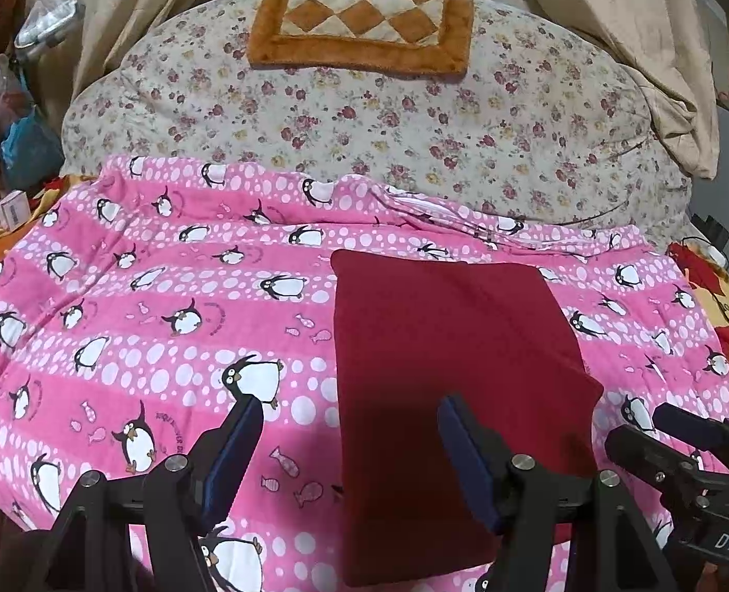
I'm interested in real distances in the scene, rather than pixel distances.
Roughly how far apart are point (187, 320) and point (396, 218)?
13.37 inches

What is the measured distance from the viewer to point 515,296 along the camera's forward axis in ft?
0.82

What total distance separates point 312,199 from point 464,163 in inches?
10.46

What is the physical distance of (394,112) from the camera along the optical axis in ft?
1.64

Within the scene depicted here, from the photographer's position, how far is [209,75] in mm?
464

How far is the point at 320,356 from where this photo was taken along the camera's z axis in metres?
0.27

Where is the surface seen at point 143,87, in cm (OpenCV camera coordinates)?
(-46.5, -46.3, 45.7)

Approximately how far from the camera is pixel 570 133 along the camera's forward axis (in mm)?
496

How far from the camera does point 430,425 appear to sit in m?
0.17

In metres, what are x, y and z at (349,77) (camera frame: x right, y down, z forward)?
(-0.021, -0.388, 0.473)

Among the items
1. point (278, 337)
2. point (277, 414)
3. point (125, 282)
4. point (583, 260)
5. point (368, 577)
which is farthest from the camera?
point (583, 260)

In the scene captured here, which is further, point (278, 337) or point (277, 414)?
point (278, 337)

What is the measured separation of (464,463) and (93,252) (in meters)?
0.55

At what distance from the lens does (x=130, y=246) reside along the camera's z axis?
0.41m

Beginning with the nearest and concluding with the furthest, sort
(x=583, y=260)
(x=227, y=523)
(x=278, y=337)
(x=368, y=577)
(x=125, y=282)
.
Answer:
1. (x=368, y=577)
2. (x=227, y=523)
3. (x=278, y=337)
4. (x=125, y=282)
5. (x=583, y=260)

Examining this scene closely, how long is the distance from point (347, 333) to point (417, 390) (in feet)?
0.22

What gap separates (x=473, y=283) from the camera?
0.27 m

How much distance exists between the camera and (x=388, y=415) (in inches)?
6.99

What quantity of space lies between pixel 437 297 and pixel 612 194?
1.846 ft

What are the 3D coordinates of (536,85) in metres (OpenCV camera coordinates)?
(0.335, -0.413, 0.456)

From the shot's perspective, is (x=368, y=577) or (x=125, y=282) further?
(x=125, y=282)

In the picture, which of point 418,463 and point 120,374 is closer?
point 418,463

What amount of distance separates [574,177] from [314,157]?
1.635 ft
